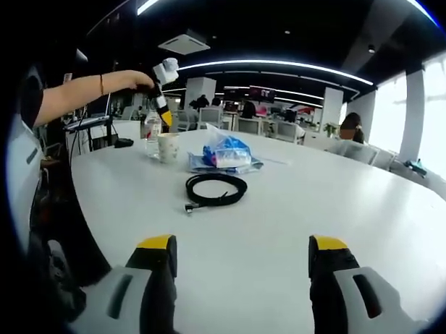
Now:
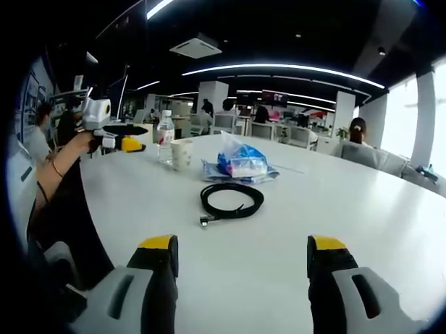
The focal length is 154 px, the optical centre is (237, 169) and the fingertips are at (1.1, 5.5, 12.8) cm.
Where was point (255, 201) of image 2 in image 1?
[238, 190]
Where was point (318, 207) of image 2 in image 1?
[304, 197]
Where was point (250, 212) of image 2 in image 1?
[234, 200]
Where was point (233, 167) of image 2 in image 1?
[217, 158]
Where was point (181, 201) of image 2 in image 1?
[167, 191]
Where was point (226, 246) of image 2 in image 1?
[211, 231]
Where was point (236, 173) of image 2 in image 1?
[220, 164]
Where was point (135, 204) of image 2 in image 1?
[124, 195]
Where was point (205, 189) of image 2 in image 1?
[191, 179]
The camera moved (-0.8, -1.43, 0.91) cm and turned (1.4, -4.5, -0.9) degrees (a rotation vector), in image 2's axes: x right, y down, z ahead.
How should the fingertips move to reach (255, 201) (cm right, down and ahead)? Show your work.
Match in image 1: (238, 190)
Lens distortion: small
Corrected for the turn = (238, 190) rotated by (-1.4, 4.5, 0.9) degrees = (250, 194)
Disparity in y = 194 - 201 = -7 px, too small to triangulate
Estimated depth ≈ 31.2 cm
Right of the camera ≈ 3.6 cm
Down from the camera ≈ 6.7 cm
From the fingertips = (right, down, depth) - fingertips = (3.6, 6.7, 31.2) - (1.1, 5.5, 12.8) = (2.5, 1.2, 18.4) cm
Between the fingers? no
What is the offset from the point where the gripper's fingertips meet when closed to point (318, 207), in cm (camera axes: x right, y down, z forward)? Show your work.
Match in image 1: (304, 197)
Lens distortion: too large to triangulate
Estimated depth ≈ 31.7 cm
Right of the camera ≈ 18.9 cm
Down from the camera ≈ 9.0 cm
From the fingertips = (right, down, depth) - fingertips = (18.9, 9.0, 31.7) - (1.1, 5.5, 12.8) = (17.8, 3.5, 18.9) cm
Between the fingers? no
